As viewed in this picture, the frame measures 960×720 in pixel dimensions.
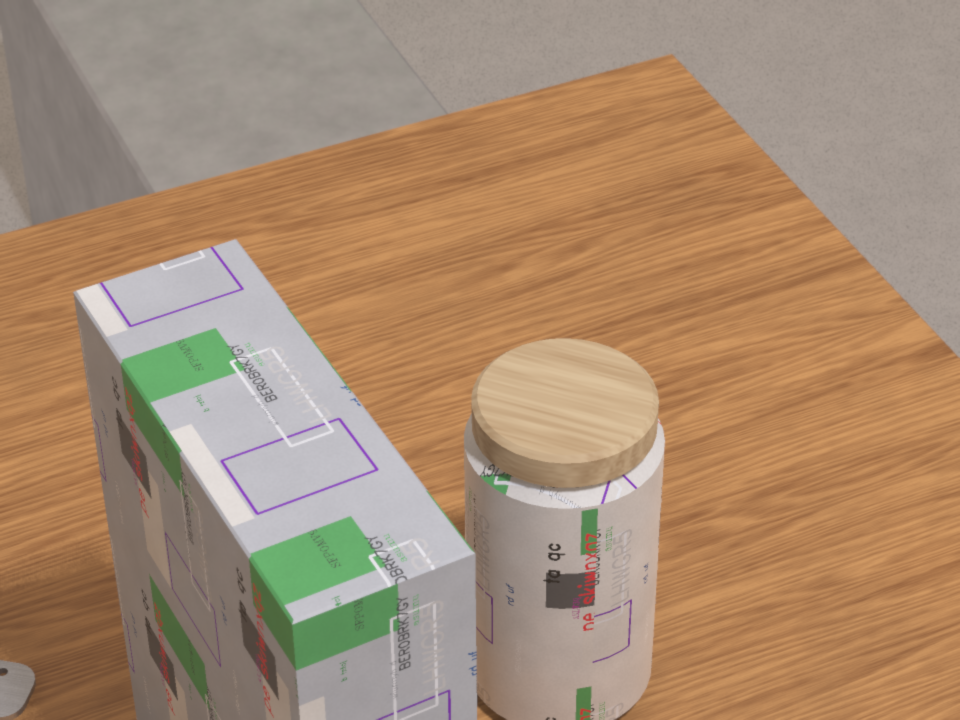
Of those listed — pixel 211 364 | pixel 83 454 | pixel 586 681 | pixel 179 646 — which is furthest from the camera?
pixel 83 454

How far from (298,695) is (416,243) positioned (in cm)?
48.5

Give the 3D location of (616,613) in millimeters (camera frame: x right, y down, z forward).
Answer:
(48, 89, 847)

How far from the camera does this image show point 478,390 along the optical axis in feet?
2.696

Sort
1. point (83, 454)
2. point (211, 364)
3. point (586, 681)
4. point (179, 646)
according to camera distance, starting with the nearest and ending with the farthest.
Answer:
point (211, 364) < point (179, 646) < point (586, 681) < point (83, 454)

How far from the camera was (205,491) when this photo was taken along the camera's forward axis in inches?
26.29

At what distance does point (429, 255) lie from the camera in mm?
1104

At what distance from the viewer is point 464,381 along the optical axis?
1037 millimetres

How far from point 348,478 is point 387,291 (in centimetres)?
41.9

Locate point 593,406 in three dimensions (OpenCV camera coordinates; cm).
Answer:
(3.8, 1.6, 81.5)

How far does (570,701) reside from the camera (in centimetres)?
87.0

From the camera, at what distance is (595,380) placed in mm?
825

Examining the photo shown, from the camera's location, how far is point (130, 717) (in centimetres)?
89.5

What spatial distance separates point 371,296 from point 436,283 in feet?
0.100

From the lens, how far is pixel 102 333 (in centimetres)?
71.9

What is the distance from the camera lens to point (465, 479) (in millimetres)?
838

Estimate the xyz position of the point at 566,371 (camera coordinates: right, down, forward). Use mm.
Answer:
(30, 4, 829)

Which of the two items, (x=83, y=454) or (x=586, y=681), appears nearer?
(x=586, y=681)

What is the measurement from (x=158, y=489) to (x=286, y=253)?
398mm

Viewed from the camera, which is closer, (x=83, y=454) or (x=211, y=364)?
(x=211, y=364)

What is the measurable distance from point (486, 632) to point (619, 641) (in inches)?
1.88

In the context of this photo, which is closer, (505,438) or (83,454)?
(505,438)

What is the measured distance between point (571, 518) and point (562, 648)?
0.209 feet
